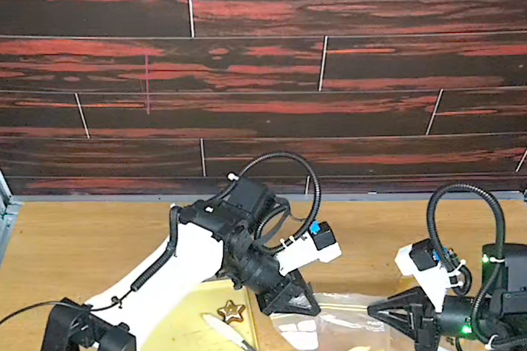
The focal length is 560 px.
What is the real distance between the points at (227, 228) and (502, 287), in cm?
34.7
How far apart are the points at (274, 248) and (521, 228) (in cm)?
66.9
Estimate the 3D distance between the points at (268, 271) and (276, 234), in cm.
5.3
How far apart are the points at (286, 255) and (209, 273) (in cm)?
15.9
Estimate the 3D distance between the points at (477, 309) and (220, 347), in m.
0.450
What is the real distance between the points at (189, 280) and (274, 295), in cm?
18.2
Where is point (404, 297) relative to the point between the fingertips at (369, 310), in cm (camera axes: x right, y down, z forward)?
3.9, -2.1, -4.2
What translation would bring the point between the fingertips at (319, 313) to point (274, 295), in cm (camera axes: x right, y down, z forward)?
-7.2, -3.3, -6.8
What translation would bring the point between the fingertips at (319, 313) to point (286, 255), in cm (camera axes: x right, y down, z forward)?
-5.5, -8.8, -6.0
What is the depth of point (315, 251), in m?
0.777
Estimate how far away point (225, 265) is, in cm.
69.5
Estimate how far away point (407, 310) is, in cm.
76.6
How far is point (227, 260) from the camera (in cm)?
69.4
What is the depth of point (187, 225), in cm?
66.9
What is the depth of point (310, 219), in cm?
76.2
